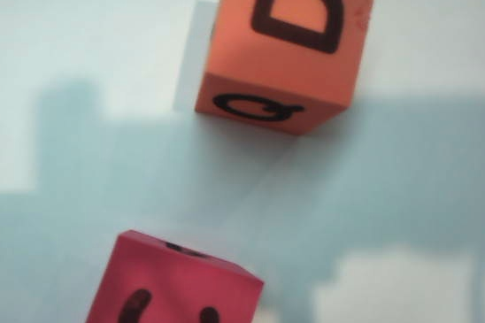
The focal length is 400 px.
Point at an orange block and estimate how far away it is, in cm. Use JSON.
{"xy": [286, 50], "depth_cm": 13.1}
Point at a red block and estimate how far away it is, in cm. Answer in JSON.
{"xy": [188, 302], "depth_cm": 12.7}
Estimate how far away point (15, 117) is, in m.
0.169
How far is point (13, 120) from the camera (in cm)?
16.8
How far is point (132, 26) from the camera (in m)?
0.176
